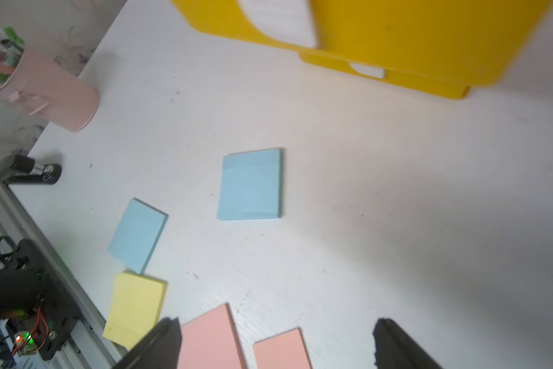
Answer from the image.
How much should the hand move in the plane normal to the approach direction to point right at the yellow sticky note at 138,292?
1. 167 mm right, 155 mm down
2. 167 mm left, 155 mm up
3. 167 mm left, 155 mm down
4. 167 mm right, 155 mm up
3
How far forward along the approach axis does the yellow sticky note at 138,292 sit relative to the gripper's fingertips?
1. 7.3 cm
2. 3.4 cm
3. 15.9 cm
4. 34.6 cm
3
